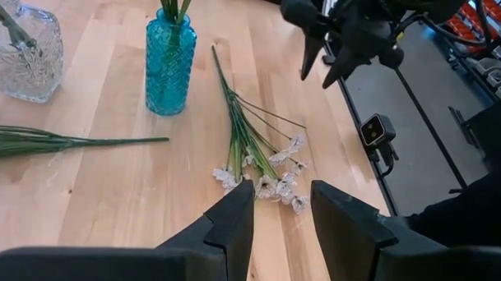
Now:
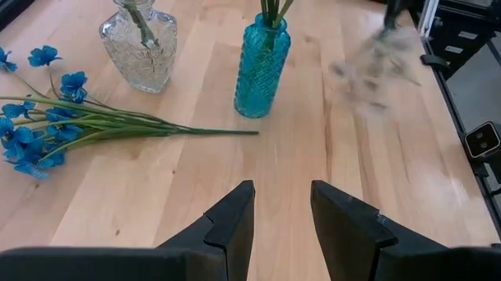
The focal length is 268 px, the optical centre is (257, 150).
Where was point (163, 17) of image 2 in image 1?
[39, 14]
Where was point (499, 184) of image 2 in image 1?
[387, 166]
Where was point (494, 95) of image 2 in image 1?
[387, 88]
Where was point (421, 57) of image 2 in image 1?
[323, 57]
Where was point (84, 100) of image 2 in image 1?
out of view
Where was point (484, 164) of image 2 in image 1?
[376, 150]
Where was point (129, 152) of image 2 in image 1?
[8, 174]
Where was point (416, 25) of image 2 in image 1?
hidden
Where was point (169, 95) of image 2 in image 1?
[61, 104]
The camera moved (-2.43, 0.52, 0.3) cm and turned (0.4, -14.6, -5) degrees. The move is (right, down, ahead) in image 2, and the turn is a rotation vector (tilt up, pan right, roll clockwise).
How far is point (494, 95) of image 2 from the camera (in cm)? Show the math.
Match in image 1: (387, 88)
Lens distortion: small
Without the rotation = (387, 88) rotated by (-0.4, 14.6, 5) degrees = (492, 96)
Parallax in x = 492 − 494 = -2 px, too small to triangulate
Estimated depth ≈ 199.7 cm
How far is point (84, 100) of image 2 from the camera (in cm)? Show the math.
Match in image 1: out of view, so can't triangulate
Estimated depth ≈ 31.8 cm
